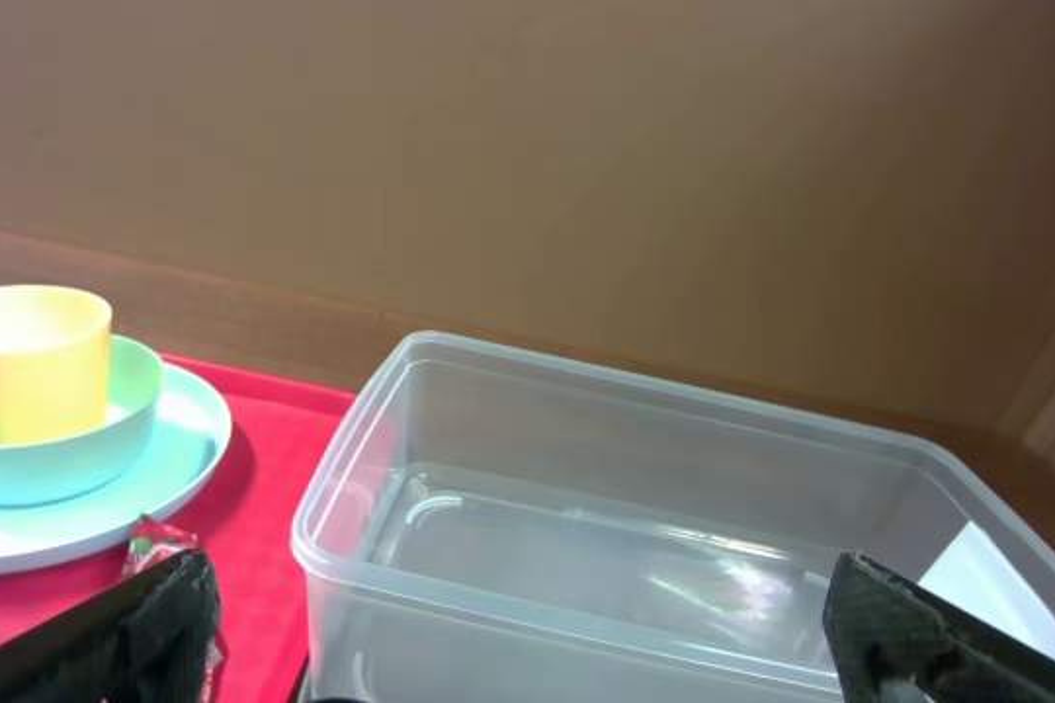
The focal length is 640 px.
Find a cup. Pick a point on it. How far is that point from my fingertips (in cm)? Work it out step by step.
Where the fingertips would meet: pixel (520, 582), depth ≈ 9.5 cm
Cup: pixel (12, 340), depth ≈ 29.4 cm
Ahead = object depth - fingertip depth = 29.4 - 9.5 = 19.9 cm
Right of the fingertips ≈ -23.9 cm
Down from the fingertips ≈ -3.9 cm
Straight-line distance = sqrt(ahead^2 + right^2 + down^2) = sqrt(19.9^2 + (-23.9)^2 + (-3.9)^2) = 31.3 cm
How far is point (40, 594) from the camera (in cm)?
27.5
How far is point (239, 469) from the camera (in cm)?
36.9
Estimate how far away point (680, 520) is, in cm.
38.9
